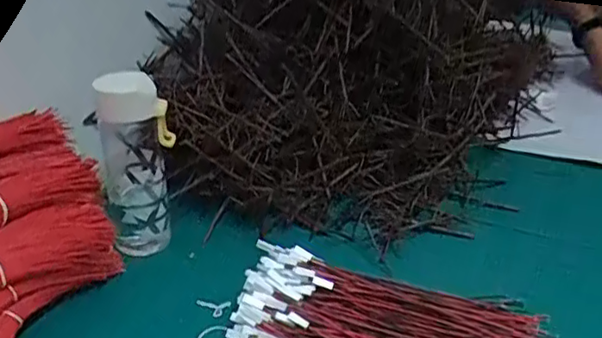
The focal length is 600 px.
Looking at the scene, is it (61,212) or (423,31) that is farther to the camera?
(423,31)

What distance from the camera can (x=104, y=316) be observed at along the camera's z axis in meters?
0.57

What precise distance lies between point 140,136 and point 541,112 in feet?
2.21

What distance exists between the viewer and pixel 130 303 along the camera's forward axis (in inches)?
22.93

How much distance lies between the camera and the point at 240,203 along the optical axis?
2.195 feet

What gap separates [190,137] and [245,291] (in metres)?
0.19

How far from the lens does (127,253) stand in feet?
2.06

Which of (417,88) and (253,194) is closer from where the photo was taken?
(253,194)

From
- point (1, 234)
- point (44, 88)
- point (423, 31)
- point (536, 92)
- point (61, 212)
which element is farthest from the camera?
point (536, 92)

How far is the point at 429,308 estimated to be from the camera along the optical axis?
562 mm

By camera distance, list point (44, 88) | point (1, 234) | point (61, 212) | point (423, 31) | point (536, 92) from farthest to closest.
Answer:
point (536, 92)
point (44, 88)
point (423, 31)
point (61, 212)
point (1, 234)

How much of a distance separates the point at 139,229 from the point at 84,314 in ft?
0.33

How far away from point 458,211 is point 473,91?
159mm

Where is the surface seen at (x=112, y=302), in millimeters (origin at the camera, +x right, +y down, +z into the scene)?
(-182, 129, 581)

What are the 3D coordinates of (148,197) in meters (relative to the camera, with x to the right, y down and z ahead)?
(-0.156, 0.030, 0.617)

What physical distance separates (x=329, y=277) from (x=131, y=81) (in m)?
0.26

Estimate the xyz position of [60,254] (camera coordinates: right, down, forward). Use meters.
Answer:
(-0.217, 0.078, 0.544)

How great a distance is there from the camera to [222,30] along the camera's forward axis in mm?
691

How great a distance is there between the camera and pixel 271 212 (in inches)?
26.33

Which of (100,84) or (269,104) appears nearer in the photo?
(100,84)

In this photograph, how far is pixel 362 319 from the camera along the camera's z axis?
0.54m

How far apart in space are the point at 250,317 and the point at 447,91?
0.39 metres

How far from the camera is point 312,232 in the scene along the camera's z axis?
2.187 ft
